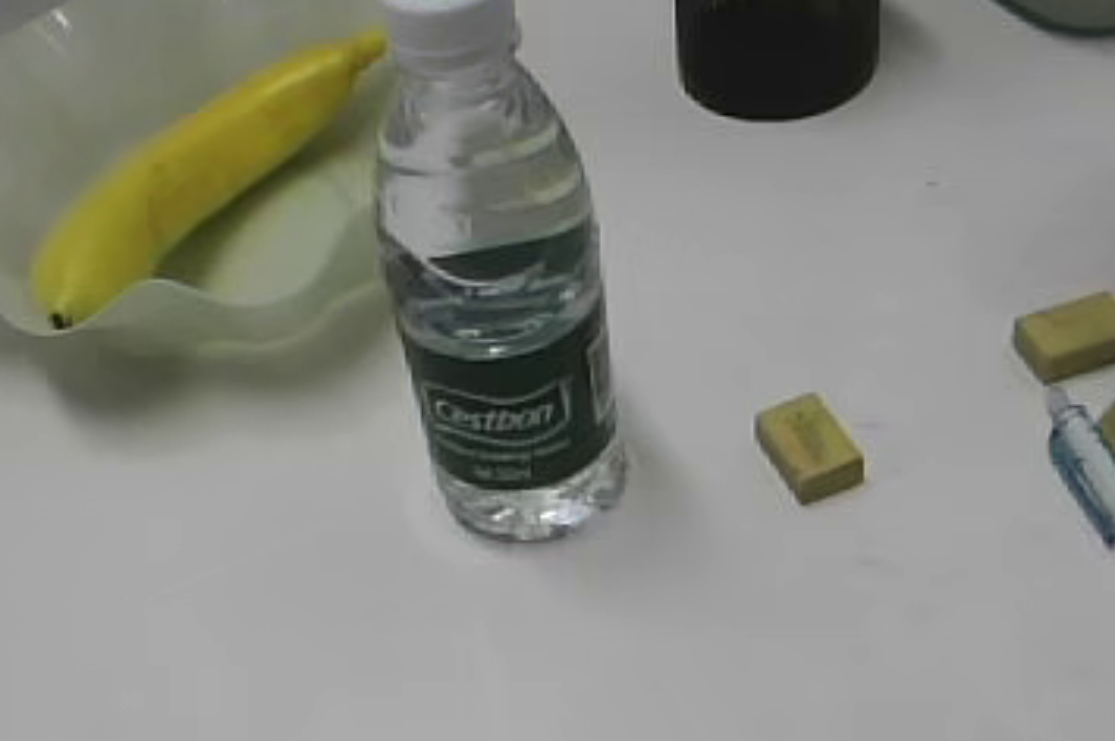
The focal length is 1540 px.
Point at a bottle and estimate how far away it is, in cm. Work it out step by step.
Location: (482, 199)
Opposite edges: (385, 254), (593, 226)
Size in pixels = √((593 - 385)² + (254 - 226)²) = 210 px
Real size ≈ 5.4 cm
Distance from the camera = focal length × real size / size in pixels = 1540 × 5.4 / 210 = 39.6 cm
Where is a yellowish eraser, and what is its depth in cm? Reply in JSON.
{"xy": [805, 441], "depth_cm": 46.4}
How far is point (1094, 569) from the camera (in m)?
0.434
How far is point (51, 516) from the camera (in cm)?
49.6
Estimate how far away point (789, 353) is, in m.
0.505
